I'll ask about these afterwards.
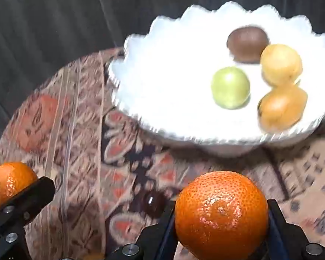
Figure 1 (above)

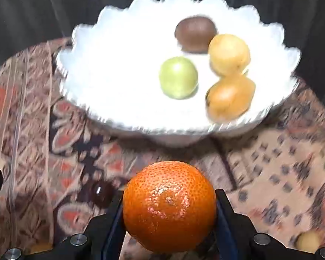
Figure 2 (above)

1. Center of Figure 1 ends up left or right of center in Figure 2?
left
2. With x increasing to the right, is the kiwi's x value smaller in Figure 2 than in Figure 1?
yes
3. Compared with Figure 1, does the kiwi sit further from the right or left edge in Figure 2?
right
